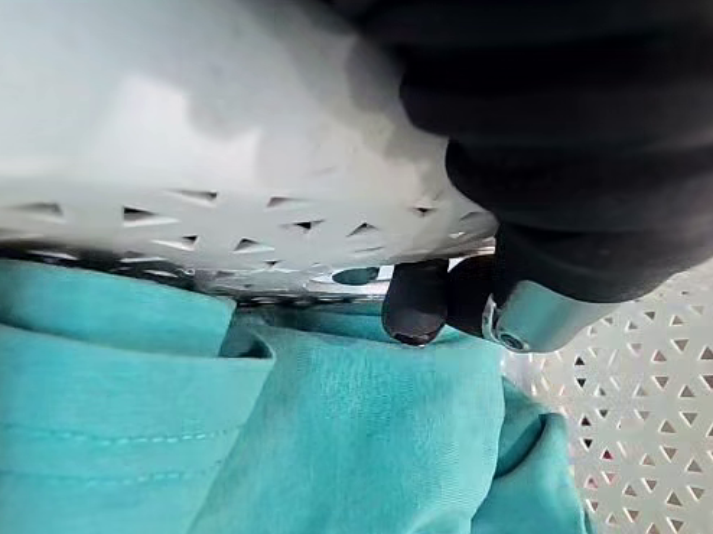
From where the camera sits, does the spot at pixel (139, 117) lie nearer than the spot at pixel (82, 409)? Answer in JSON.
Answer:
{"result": true}
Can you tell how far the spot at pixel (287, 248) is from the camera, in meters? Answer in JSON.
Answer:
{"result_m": 0.093}
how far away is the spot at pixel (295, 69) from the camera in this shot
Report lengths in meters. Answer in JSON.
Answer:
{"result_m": 0.057}
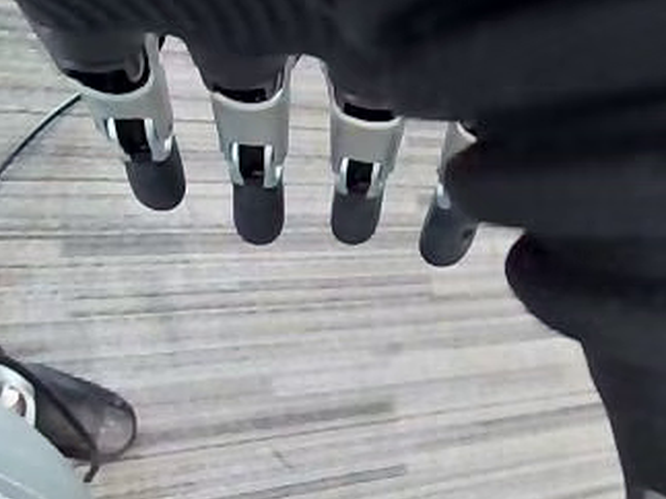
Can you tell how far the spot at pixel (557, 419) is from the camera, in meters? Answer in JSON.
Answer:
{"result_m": 0.729}
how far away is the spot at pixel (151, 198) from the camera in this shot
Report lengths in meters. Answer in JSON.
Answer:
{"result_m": 0.173}
